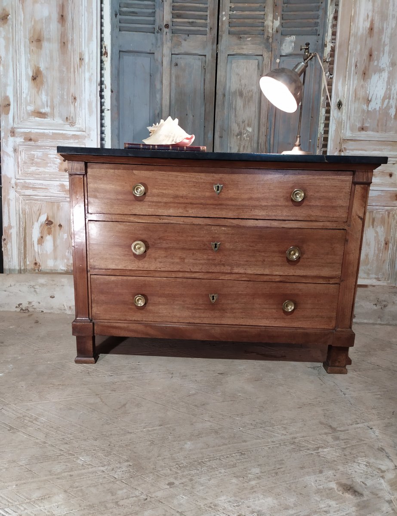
What's the camera depth reading for the middle drawer at (214, 250), in cm? Return JSON. -> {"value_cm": 190}
Find the depth of the top drawer at (217, 191). [cm] Return JSON. -> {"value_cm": 186}
Find the depth of the wooden chest of drawers. [cm] Return JSON. -> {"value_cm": 190}
Tell me how far into the scene the conch shell sits, measured from the camera. [cm] Return JSON. -> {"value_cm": 209}
How far into the scene is the spot at pixel (110, 177), counting from the camera, in cm? Return JSON. -> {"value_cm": 187}
In this image, which is closer: the spot at pixel (112, 388) or the spot at pixel (158, 19)? Return JSON. -> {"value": "spot at pixel (112, 388)"}
If I'm looking through this camera, how far away is the black marble top, in cm? Return JSON. -> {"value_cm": 181}
Report the depth value at the red book. [cm] Return JSON. -> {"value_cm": 192}
